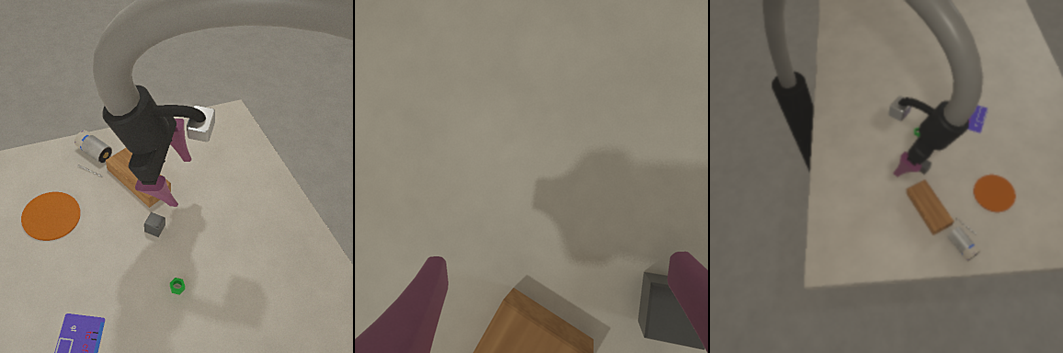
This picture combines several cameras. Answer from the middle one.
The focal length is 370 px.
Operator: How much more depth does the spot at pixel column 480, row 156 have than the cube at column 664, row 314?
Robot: 4 cm
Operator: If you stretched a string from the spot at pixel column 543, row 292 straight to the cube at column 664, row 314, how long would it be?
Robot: 6 cm
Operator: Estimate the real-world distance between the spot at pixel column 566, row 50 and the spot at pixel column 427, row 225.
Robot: 12 cm
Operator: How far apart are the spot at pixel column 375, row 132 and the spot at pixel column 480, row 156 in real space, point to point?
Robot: 7 cm
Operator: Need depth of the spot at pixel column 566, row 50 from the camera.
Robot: 20 cm
